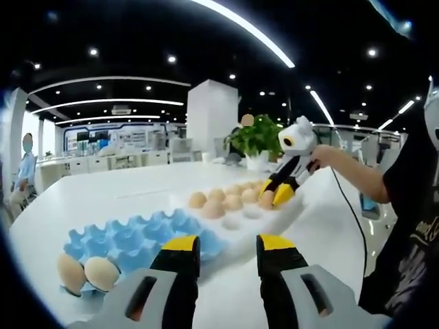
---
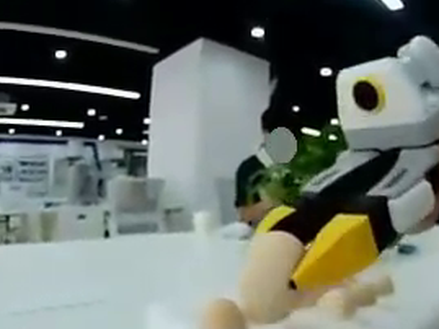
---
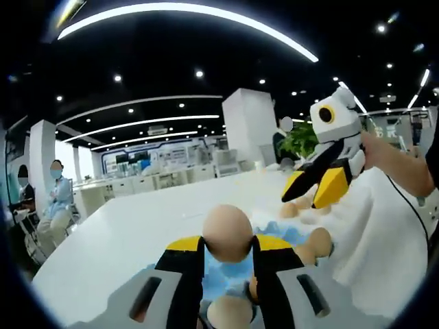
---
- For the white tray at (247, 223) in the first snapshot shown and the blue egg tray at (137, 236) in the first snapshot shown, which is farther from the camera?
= white tray
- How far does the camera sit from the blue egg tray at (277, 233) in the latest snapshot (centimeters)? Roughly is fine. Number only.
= 23
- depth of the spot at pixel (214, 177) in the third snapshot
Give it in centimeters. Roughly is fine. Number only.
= 293
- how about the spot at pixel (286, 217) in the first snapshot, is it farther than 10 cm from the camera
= Yes
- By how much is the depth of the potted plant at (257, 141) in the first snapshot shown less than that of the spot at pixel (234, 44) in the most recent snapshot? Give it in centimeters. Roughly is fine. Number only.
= 121
